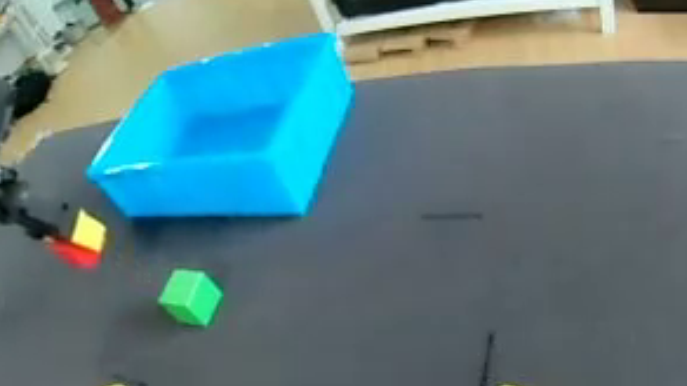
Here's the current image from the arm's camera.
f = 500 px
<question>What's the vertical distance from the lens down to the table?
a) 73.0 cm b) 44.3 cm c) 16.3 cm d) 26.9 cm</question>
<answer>d) 26.9 cm</answer>
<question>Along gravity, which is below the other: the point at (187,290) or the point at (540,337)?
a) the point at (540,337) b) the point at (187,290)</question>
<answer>a) the point at (540,337)</answer>
